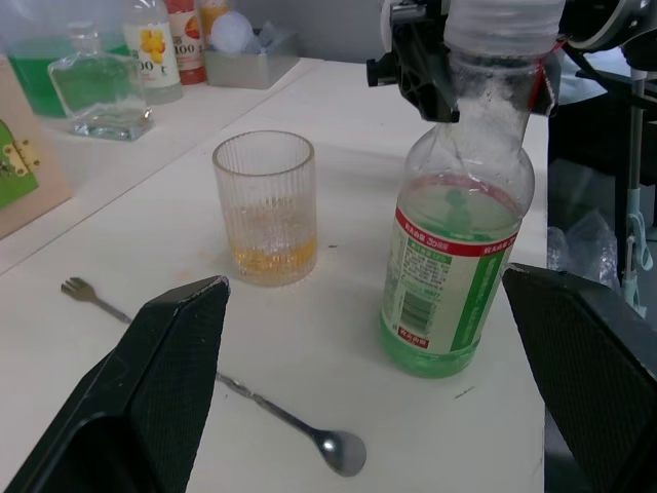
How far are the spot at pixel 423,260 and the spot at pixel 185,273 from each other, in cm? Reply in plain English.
The distance is about 19.8 cm.
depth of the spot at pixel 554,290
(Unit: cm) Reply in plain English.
Maybe 7.8 cm.
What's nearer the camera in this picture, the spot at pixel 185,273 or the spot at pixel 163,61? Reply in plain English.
The spot at pixel 185,273 is the nearer one.
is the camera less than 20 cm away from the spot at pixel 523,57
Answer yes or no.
yes
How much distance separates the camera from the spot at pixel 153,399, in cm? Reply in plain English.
Estimated at 6.2 cm.
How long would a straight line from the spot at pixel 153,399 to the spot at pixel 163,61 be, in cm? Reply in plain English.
I get 60.1 cm.
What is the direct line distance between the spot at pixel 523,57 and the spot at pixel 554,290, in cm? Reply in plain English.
Roughly 10.7 cm.
